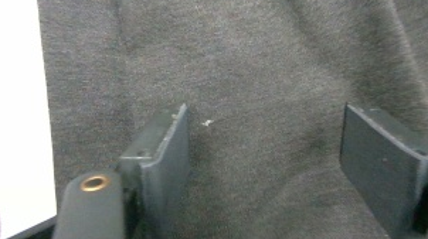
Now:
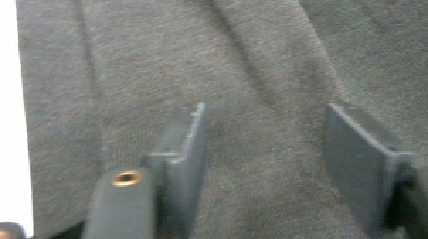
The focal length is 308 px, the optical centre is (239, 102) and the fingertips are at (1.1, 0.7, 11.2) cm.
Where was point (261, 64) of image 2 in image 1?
[316, 17]
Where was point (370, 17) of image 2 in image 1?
out of view
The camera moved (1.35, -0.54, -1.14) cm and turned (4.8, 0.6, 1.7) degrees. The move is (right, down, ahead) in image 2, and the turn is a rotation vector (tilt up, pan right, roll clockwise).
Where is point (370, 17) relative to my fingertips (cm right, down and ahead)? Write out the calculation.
In image 1: out of view, so can't triangulate
Depth ≈ 15.3 cm
Right of the camera = (x − centre x) × depth ÷ focal length = (370 − 239) × 15.3 ÷ 308 = 6.5 cm
Down from the camera = (y − centre y) × depth ÷ focal length = (17 − 102) × 15.3 ÷ 308 = -4.2 cm
From the fingertips = (right, down, depth) − fingertips = (6.5, -4.2, 15.3) − (1.1, 0.7, 11.2) = (5.4, -4.9, 4.1) cm
Between the fingers? no
